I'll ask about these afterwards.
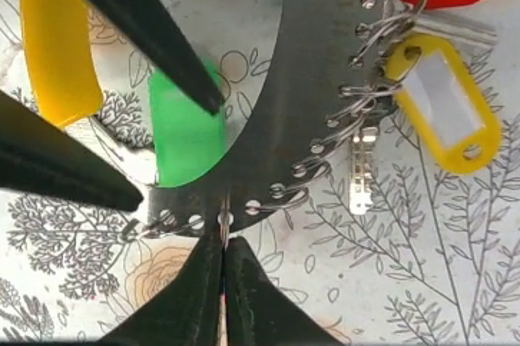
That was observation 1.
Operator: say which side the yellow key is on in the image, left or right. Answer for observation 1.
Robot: right
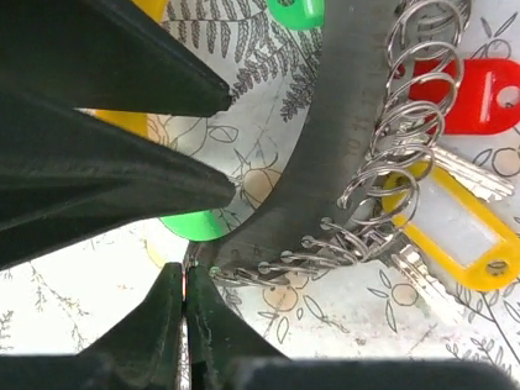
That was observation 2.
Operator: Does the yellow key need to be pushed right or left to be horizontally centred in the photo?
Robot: left
